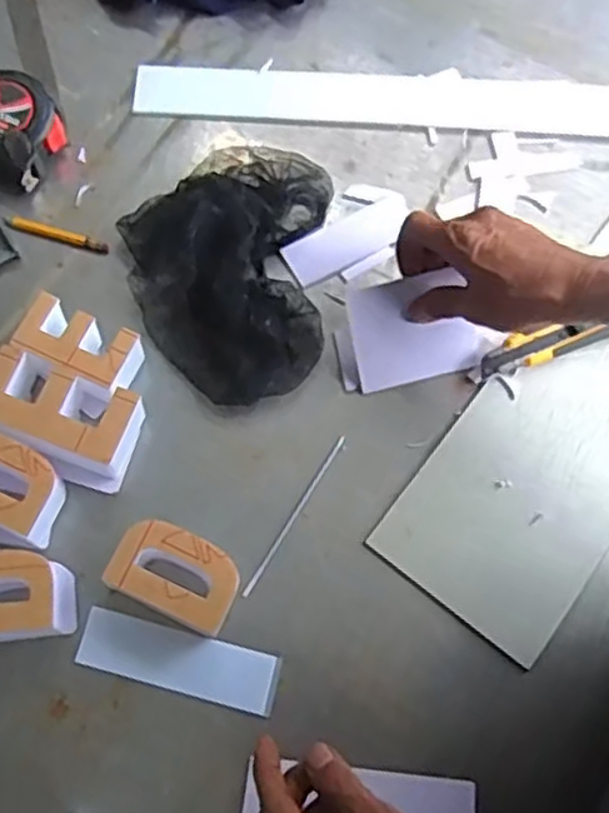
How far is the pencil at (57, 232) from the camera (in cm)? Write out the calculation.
Opposite edges: (5, 219), (109, 249)
Actual size across the view ~ 8.9 cm
Size in pixels = sqrt((109 - 5)**2 + (249 - 219)**2) = 108 px
Focal length ~ 790 px
Depth = focal length * actual size / size in pixels = 790 * 8.9 / 108 = 65.1 cm
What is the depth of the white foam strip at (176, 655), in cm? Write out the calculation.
Opposite edges: (82, 634), (275, 689)
Actual size across the view ~ 13.7 cm
Size in pixels = sqrt((275 - 82)**2 + (689 - 634)**2) = 201 px
Depth = focal length * actual size / size in pixels = 790 * 13.7 / 201 = 53.8 cm
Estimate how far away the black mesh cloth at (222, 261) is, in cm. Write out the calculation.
Opposite edges: (225, 147), (225, 407)
Actual size across the view ~ 20.4 cm
Size in pixels = 407 - 147 = 260 px
Depth = focal length * actual size / size in pixels = 790 * 20.4 / 260 = 62.0 cm
